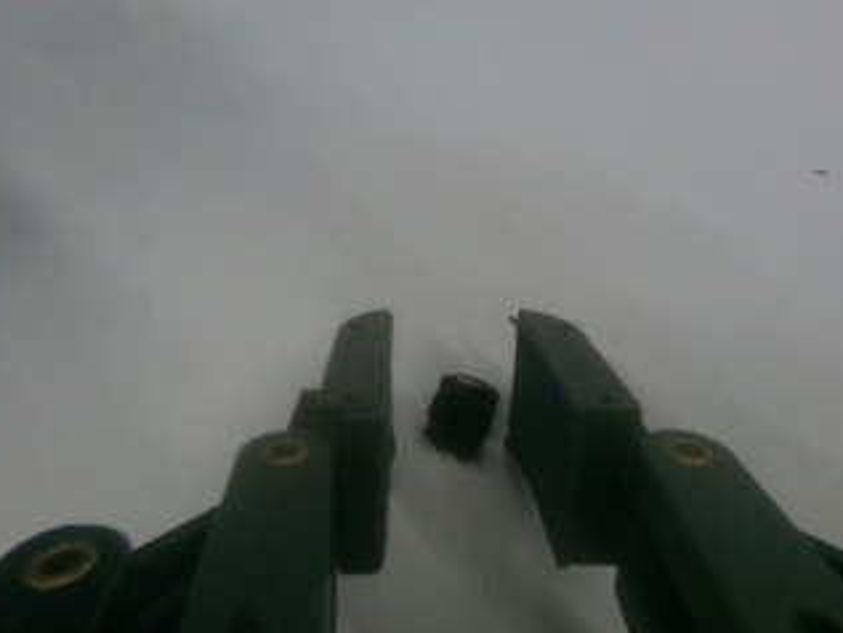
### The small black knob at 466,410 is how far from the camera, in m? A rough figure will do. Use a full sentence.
The small black knob at 466,410 sits 0.11 metres from the camera.

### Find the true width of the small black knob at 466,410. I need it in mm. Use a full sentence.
To grasp the small black knob at 466,410, the gripper must open about 12 millimetres.

